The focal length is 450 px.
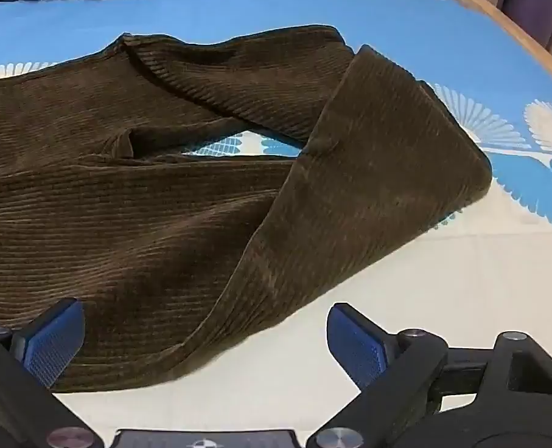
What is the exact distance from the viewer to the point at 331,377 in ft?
1.073

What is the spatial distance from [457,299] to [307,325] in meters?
0.153

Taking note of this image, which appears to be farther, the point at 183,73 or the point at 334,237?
the point at 183,73

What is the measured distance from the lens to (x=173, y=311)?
33.0cm

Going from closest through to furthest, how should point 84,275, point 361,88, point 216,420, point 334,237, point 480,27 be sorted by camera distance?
point 216,420 < point 84,275 < point 334,237 < point 361,88 < point 480,27

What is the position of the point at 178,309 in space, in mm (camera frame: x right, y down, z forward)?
(-72, 64, 334)

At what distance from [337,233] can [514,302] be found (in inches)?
7.82

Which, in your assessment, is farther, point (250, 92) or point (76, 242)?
point (250, 92)

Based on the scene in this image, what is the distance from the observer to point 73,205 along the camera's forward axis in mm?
378

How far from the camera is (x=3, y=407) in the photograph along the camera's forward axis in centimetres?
6.0

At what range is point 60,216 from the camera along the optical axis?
36.9 centimetres

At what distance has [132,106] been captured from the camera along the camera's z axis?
50.7cm

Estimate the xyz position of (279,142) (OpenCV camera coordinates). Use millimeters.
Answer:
(5, -92, 513)

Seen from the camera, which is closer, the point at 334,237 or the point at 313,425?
the point at 313,425

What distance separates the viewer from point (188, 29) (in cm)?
70.2

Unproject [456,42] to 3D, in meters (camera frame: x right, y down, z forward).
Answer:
(0.388, -0.365, 0.846)

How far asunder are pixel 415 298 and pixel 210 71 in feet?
1.179

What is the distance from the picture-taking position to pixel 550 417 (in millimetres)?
61

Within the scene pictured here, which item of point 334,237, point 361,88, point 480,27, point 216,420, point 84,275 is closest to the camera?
point 216,420

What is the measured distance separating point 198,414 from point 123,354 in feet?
0.223

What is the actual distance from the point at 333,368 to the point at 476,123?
0.473m

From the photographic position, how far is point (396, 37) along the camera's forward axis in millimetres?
805

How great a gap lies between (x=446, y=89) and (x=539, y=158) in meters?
0.193
